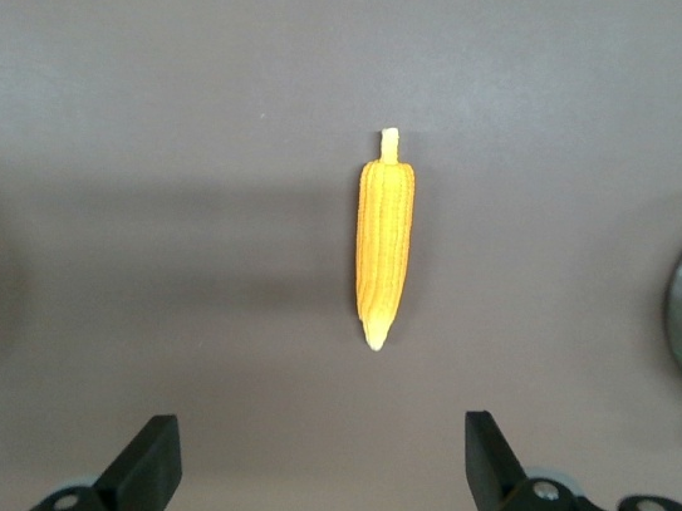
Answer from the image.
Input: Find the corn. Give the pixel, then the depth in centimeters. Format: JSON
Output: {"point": [384, 232], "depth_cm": 41.6}
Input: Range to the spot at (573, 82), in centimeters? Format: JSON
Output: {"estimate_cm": 41.9}
